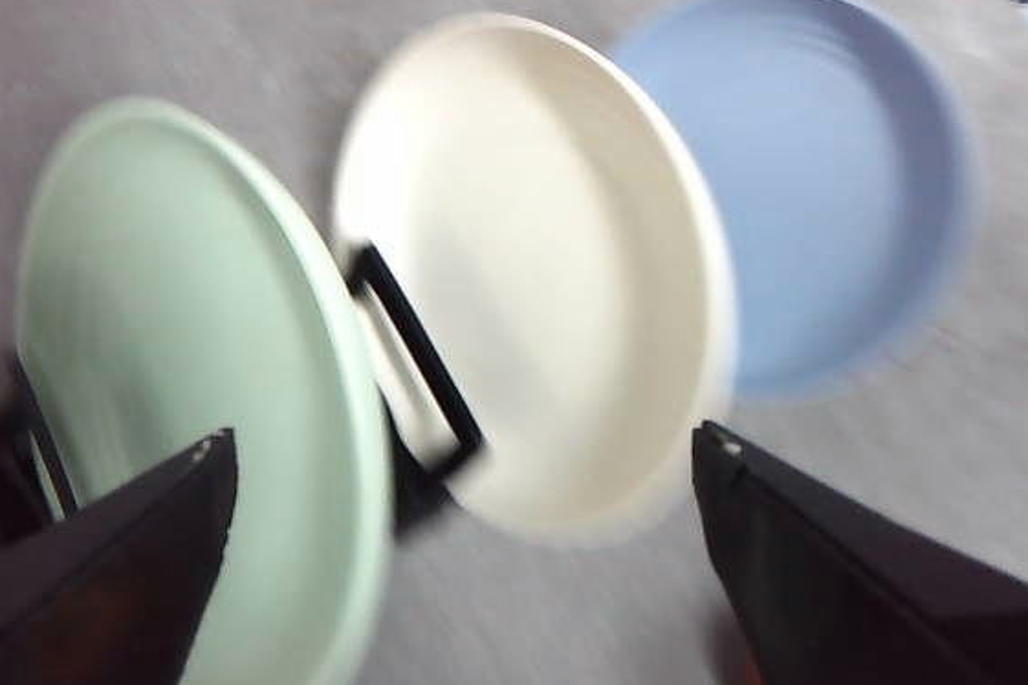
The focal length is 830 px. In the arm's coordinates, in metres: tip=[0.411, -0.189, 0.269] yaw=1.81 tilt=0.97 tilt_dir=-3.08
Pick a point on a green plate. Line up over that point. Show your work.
Green plate: pixel (185, 310)
Where the gripper would land: (361, 612)
Offset right in the picture ≈ -0.064 m
Offset up in the picture ≈ 0.097 m
Picture right, in the arm's axes = (cos(yaw), sin(yaw)) = (cos(1.81), sin(1.81)) = (-0.237, 0.972)
Picture up, in the arm's axes = (-sin(yaw), cos(yaw)) = (-0.972, -0.237)
Move = offset right · picture right + offset up · picture up = -0.064 · (-0.237, 0.972) + 0.097 · (-0.972, -0.237) = (-0.079, -0.085) m
Target = tip + move = (0.411, -0.189) + (-0.079, -0.085) = (0.332, -0.274) m
Length of the move = √((-0.079)² + (-0.085)²) = 0.116 m
Lined up before the move (within 0.02 m)? 0.116 ≥ 0.02, so no
